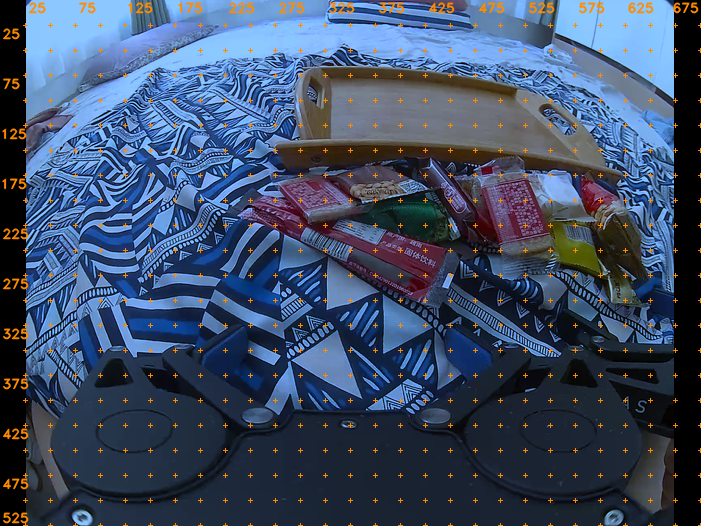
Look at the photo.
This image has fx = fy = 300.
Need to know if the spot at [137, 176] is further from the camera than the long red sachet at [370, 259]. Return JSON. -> {"answer": true}
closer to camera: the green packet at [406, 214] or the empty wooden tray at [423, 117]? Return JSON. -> {"answer": "green packet"}
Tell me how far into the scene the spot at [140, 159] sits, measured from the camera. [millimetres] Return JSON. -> {"answer_mm": 273}
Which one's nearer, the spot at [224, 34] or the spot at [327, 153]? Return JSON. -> {"answer": "spot at [327, 153]"}
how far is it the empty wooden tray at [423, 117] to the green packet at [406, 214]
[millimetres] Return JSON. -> {"answer_mm": 186}
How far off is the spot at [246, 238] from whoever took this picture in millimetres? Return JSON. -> {"answer_mm": 173}
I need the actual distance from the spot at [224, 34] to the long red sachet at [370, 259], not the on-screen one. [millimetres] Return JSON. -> {"answer_mm": 1433}
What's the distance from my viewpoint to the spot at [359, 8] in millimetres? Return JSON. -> {"answer_mm": 948}
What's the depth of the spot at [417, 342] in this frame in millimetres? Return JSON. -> {"answer_mm": 146}
